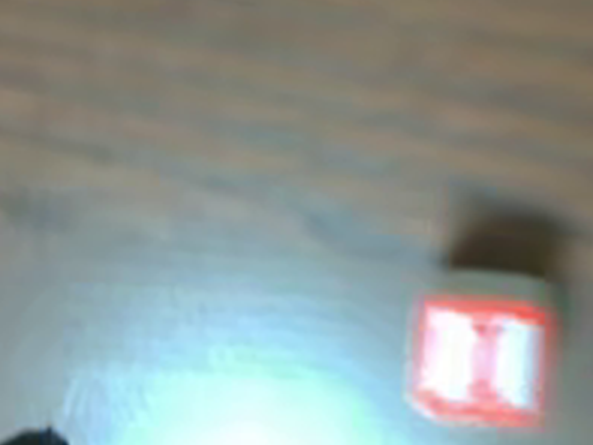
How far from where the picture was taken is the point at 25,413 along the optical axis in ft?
0.992

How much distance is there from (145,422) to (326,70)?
0.111 metres

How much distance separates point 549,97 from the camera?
254 millimetres

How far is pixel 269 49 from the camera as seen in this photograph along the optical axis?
269 millimetres

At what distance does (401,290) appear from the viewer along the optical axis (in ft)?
0.894

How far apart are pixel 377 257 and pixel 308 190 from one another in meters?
0.026

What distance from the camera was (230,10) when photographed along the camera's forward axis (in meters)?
0.270

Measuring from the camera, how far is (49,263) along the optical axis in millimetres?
293

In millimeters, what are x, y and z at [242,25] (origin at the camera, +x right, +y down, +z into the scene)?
(-13, -53, 270)

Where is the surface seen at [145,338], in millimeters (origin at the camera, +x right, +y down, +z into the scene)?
(-39, 31, 291)

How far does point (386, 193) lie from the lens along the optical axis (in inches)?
10.58

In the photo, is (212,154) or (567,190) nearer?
(567,190)

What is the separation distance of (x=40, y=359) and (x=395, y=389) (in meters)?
0.099

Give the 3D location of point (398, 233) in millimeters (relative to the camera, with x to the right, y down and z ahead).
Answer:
(29, 3, 270)

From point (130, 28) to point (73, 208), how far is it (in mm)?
52

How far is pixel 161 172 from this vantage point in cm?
28.2

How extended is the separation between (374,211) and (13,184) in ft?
0.324

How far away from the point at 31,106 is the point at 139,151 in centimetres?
3.1

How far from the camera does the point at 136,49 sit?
0.909 feet
